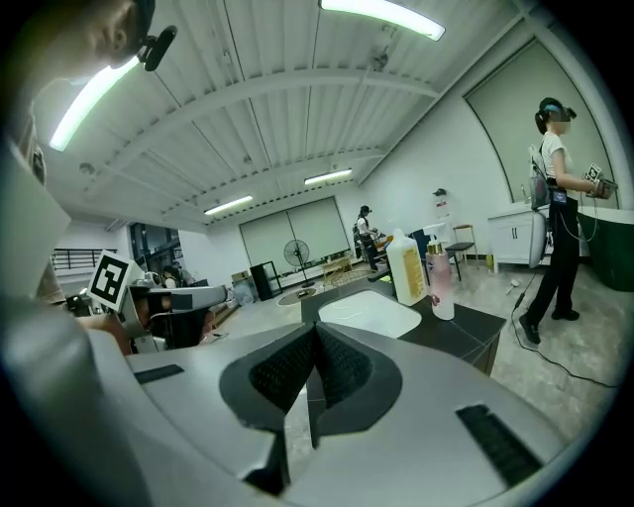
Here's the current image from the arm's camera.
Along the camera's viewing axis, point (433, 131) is 1.8 metres out.
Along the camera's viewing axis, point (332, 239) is 4.9 metres out.
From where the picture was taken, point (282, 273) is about 4.8 metres away.
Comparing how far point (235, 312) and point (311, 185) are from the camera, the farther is point (311, 185).
